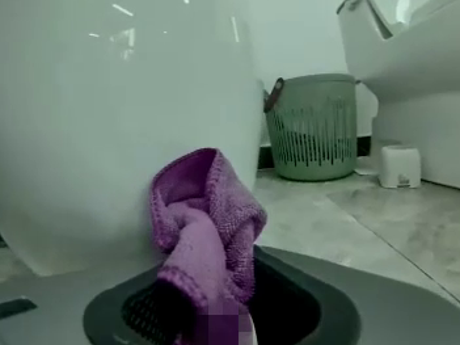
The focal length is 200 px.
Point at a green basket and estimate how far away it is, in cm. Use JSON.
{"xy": [313, 126], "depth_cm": 54.4}
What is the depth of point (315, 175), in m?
0.565
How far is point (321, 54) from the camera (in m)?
0.825
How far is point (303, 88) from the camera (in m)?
0.525
